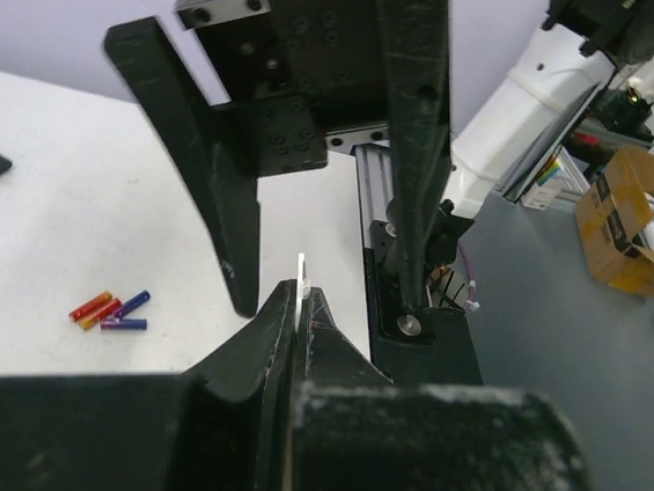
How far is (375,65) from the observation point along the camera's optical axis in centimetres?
18.1

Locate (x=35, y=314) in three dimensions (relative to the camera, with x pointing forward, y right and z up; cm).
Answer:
(43.1, -28.3, -6.7)

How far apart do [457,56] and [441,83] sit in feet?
1.959

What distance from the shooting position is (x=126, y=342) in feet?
1.441

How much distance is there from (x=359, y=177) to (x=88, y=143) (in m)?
0.406

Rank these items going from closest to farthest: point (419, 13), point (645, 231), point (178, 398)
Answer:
point (178, 398)
point (419, 13)
point (645, 231)

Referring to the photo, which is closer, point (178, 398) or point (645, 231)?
point (178, 398)

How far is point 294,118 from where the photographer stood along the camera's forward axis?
8.02 inches

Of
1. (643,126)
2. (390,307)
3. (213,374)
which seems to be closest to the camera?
(213,374)

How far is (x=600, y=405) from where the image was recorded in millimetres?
564

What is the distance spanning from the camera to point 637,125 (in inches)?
49.88

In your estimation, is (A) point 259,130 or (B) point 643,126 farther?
(B) point 643,126

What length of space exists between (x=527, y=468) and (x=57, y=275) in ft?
1.728

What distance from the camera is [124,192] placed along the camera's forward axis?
0.573 meters

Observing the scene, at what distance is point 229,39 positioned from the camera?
0.181 meters

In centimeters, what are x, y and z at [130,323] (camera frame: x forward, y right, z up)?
(44.4, -19.4, -7.7)

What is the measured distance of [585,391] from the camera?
57.2cm

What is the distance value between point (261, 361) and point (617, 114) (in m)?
1.462

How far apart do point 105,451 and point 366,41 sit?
0.171 metres

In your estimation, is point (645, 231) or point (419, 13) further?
point (645, 231)

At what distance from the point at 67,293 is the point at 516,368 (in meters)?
0.522

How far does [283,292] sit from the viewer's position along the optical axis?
13.4 centimetres

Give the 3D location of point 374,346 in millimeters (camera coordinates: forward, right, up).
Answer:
(521, 54, -115)
